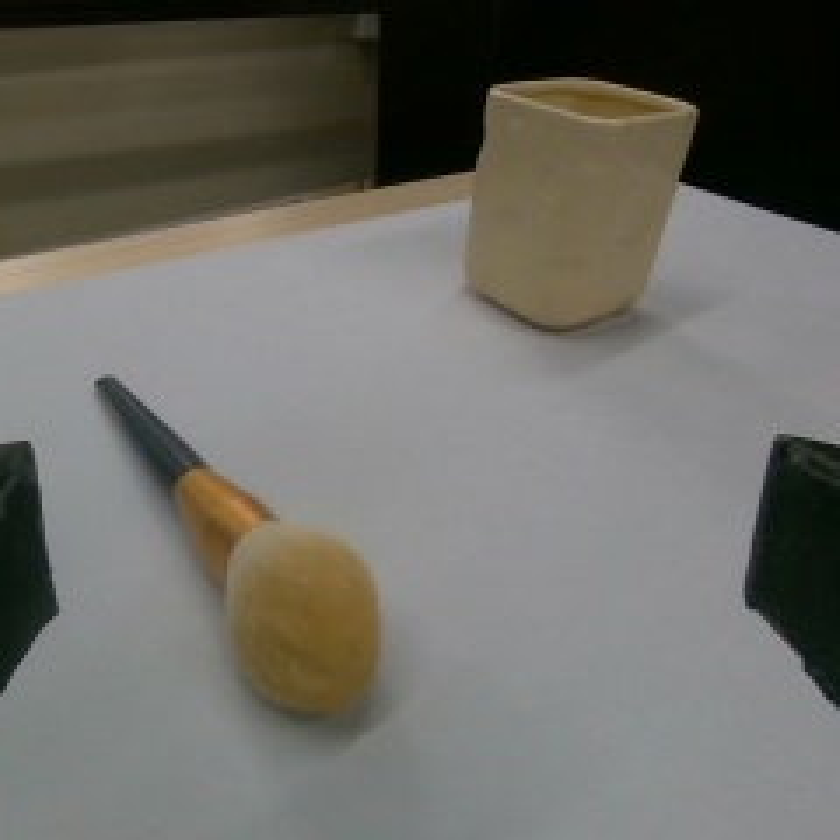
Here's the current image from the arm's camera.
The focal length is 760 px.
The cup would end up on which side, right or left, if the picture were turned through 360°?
Right
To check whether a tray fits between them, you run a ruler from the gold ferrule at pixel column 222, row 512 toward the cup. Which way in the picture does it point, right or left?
Right
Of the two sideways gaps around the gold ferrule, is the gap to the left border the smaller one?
Yes
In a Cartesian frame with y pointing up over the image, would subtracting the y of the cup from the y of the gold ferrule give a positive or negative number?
Negative
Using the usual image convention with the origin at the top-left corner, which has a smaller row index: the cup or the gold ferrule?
The cup
